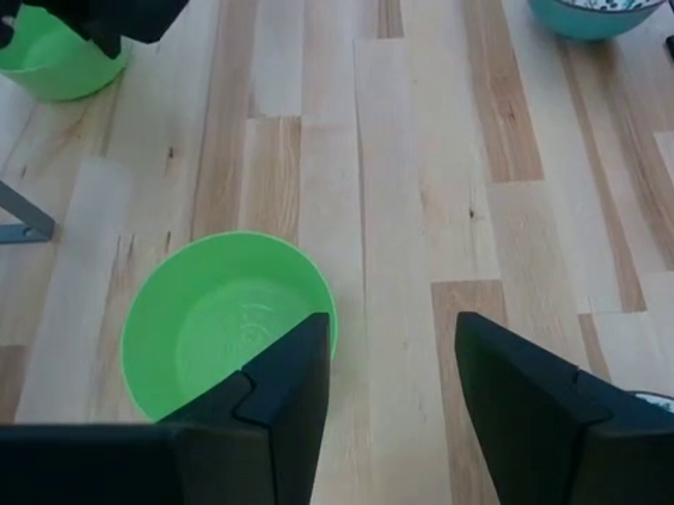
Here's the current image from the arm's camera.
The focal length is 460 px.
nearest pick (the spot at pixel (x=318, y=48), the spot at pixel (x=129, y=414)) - The spot at pixel (x=129, y=414)
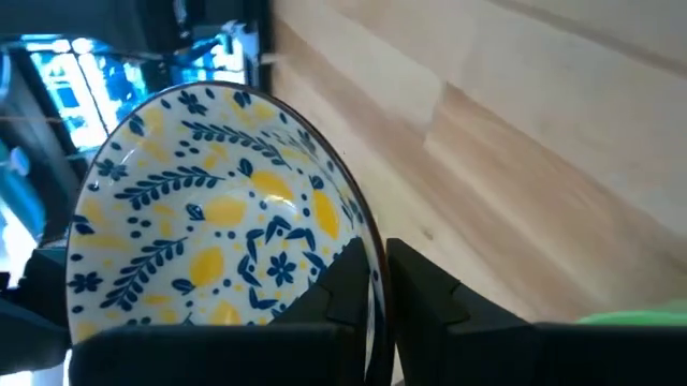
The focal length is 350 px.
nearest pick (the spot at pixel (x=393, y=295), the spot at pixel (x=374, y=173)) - The spot at pixel (x=393, y=295)
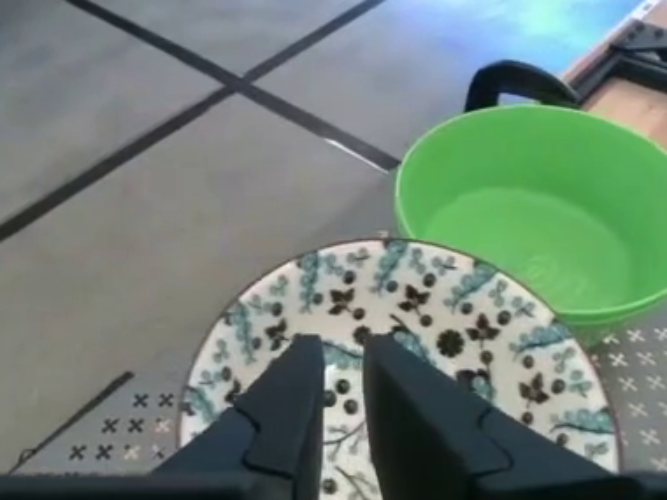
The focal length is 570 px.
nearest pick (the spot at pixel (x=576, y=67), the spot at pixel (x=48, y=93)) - The spot at pixel (x=576, y=67)
